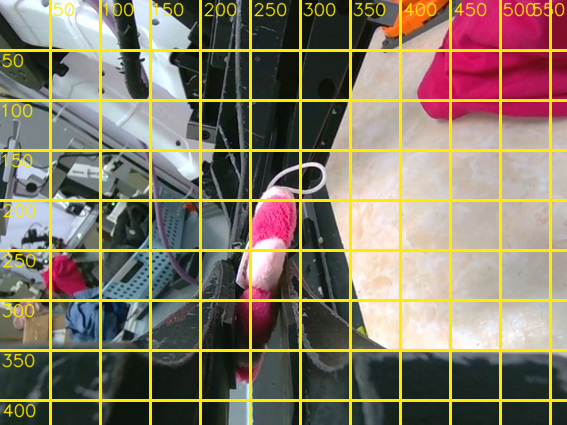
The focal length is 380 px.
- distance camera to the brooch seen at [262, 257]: 11 centimeters
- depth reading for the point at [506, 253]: 29 centimeters
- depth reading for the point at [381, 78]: 57 centimeters
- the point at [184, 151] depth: 46 centimeters
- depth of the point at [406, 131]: 46 centimeters
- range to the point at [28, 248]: 288 centimeters
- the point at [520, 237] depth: 29 centimeters
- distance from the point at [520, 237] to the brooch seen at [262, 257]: 25 centimeters
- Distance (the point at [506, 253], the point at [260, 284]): 25 centimeters
